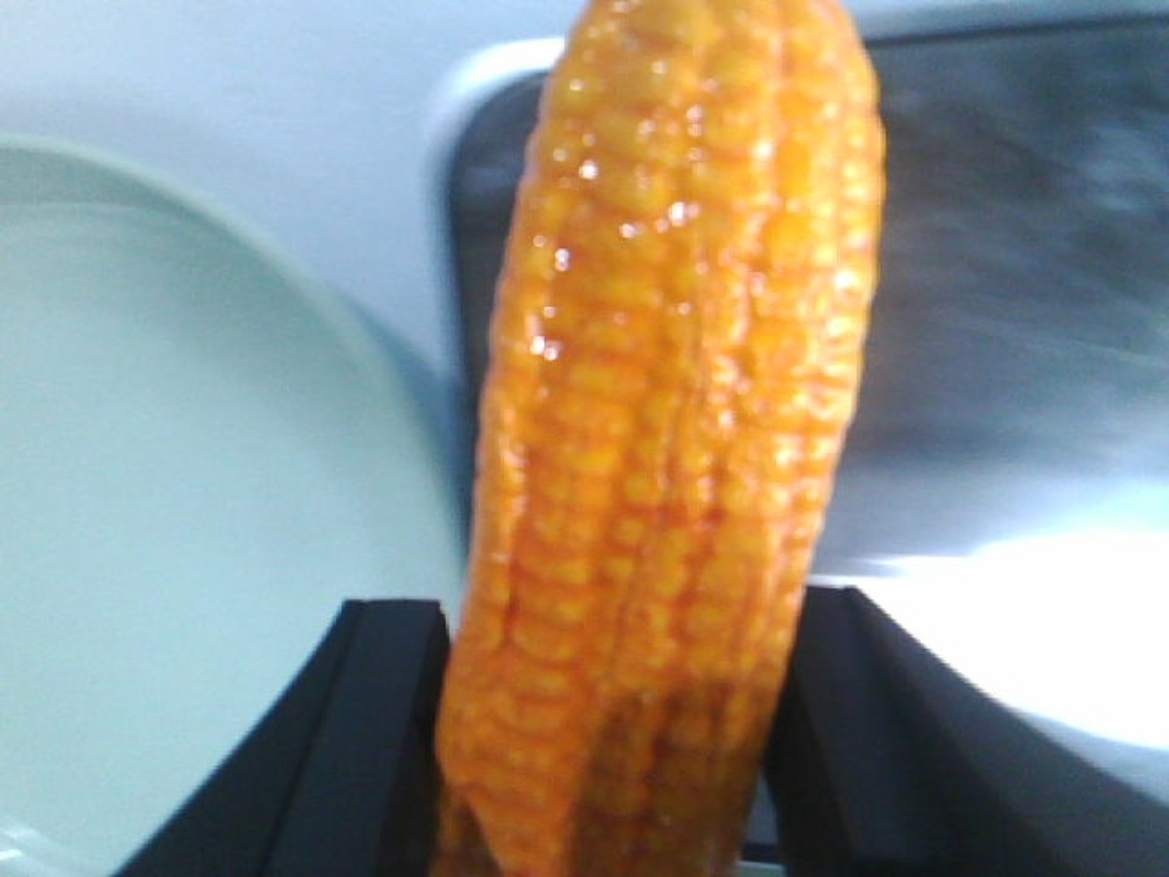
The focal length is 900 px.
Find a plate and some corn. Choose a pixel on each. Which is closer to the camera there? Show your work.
Plate: at (221, 470), depth ~ 21.2 cm
Corn: at (680, 320), depth ~ 8.7 cm
Compare the depths: 8.7 < 21.2
Answer: corn
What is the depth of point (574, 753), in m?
0.09
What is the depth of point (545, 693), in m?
0.09
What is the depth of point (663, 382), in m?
0.09
